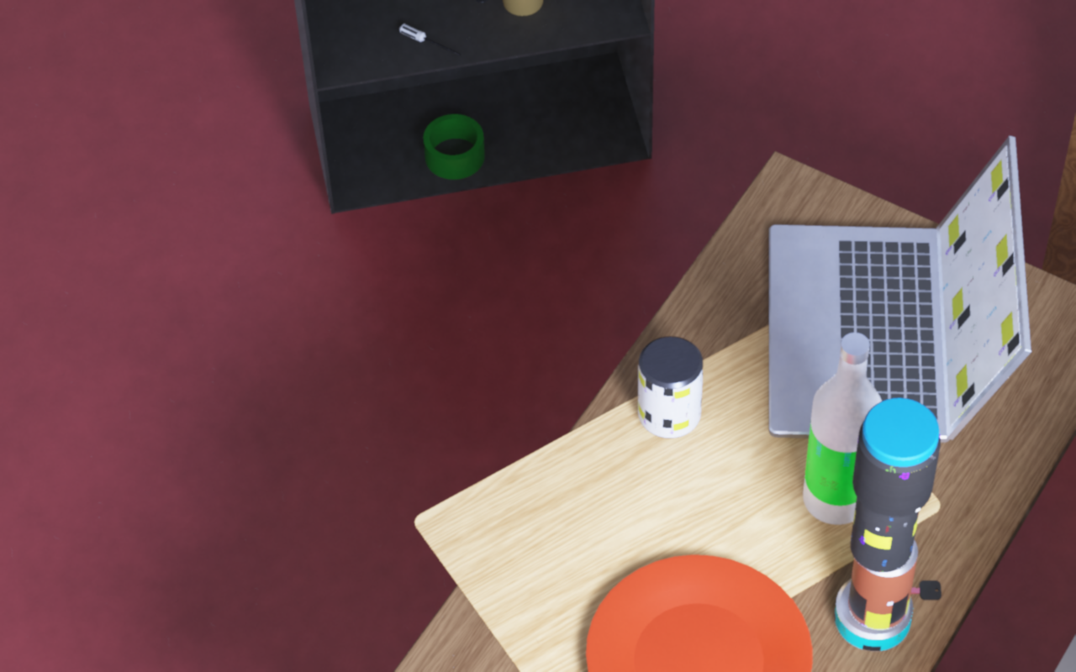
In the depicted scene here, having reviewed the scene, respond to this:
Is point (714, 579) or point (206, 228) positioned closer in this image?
point (714, 579)

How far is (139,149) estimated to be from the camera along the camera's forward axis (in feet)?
13.773

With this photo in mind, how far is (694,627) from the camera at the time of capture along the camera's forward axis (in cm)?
290.1

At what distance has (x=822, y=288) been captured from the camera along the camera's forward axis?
3.166 metres

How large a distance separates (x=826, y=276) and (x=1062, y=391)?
0.316 m

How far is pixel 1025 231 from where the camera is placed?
405.5 cm

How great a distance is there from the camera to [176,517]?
3.783 m

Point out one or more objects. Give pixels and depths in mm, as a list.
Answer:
- jar (896,458): 2573 mm
- key (928,590): 2926 mm

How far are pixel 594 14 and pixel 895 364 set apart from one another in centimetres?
105.5

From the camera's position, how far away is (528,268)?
403.6cm

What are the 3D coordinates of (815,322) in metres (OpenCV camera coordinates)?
(0.335, -0.016, 3.135)

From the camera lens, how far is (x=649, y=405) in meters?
3.014

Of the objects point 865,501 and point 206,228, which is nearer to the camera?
point 865,501

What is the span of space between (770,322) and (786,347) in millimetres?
42

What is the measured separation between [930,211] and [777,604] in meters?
1.329

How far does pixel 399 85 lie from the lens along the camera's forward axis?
4.247 meters

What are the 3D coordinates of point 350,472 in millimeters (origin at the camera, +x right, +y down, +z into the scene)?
(-275, 201, 3821)

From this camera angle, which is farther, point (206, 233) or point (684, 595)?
point (206, 233)
